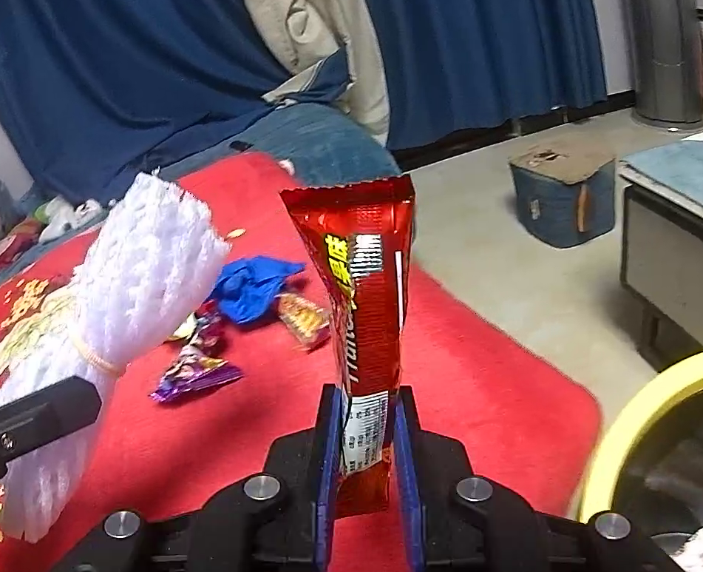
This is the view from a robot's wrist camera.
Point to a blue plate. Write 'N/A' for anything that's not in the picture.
N/A
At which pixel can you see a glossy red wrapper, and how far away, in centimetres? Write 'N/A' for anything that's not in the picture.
(367, 314), 10 centimeters
